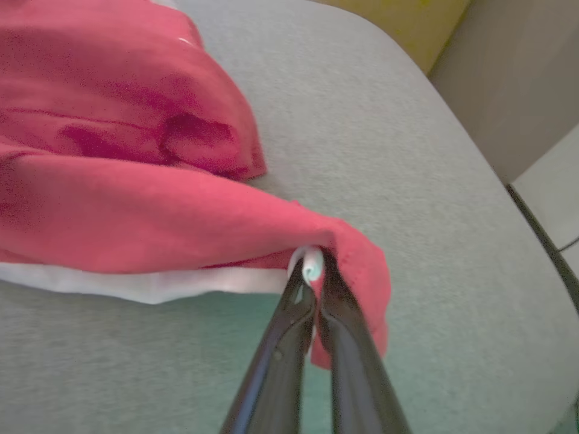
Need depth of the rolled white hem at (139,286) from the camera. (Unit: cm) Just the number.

12.9

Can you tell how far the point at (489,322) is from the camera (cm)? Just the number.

16.7

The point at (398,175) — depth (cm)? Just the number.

21.6

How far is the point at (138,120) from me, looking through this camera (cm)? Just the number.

14.5

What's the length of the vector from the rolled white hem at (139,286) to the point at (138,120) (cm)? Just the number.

7.6

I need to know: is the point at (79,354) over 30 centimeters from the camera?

No.

